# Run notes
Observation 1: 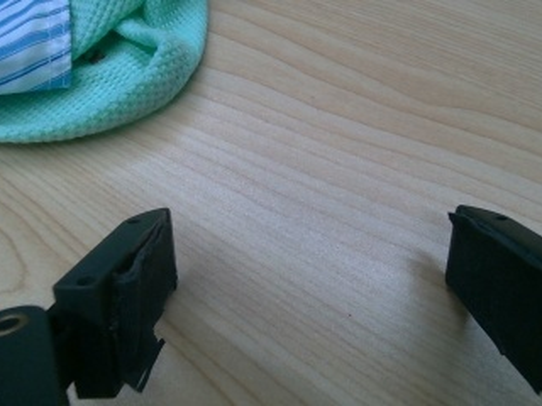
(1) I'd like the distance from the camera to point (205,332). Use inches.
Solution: 3.8 in
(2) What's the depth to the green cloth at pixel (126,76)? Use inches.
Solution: 5.4 in
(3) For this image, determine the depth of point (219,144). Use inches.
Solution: 5.0 in
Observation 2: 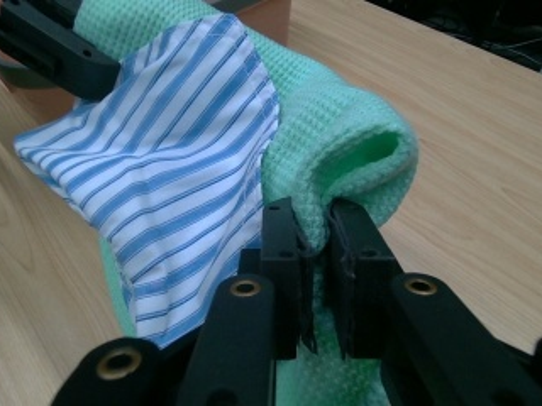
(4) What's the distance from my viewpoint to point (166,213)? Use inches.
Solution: 4.2 in
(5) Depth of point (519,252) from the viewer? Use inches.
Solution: 9.7 in
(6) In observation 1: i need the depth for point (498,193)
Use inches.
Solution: 4.5 in
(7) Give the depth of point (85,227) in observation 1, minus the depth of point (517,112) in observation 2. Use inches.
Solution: -9.1 in
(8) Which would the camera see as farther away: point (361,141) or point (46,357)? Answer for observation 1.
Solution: point (361,141)
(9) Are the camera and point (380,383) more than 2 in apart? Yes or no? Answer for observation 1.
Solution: yes
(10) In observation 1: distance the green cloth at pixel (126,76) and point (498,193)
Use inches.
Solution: 5.3 in
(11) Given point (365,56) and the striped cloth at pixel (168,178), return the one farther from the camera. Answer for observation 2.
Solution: point (365,56)
